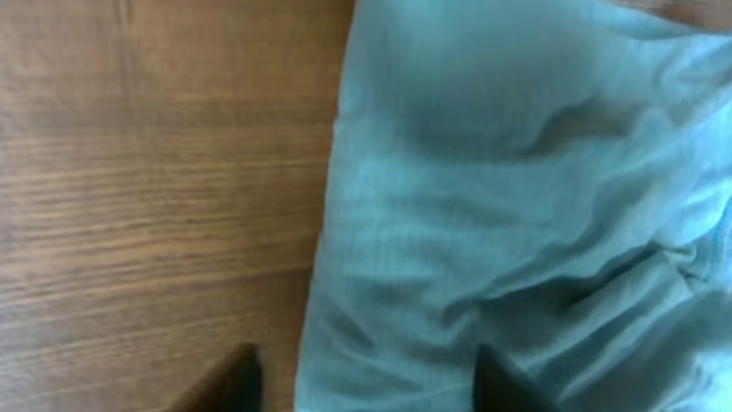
Operator: teleop check: sideways distance from claw to the blue cloth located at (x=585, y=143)? Round it.
Robot: 3 inches to the right, more or less.
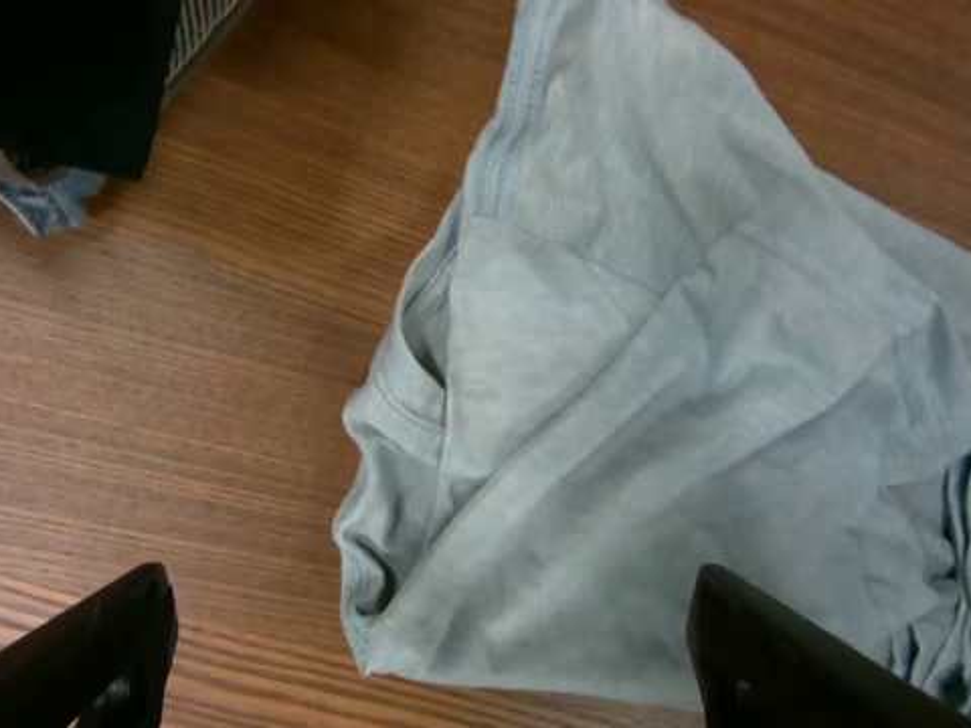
Operator: teleop check: sideways distance from claw to the black cloth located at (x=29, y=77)? Round it.
Robot: 3 inches to the left, more or less.
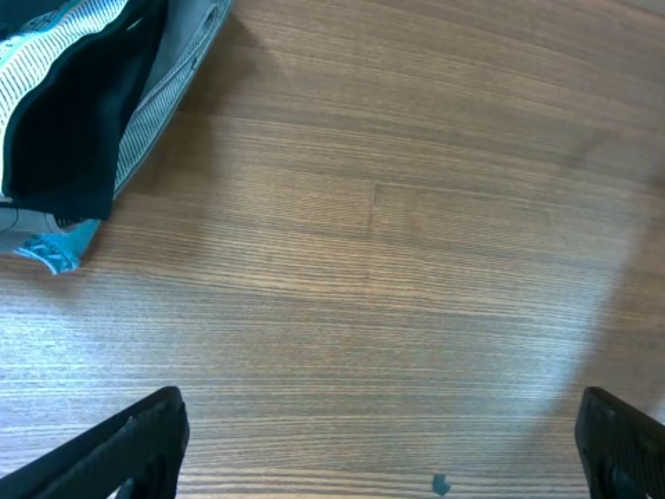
Operator: teleop check: sideways distance from claw to the black cloth located at (x=69, y=118)? Round it.
Robot: 6 inches to the left, more or less.
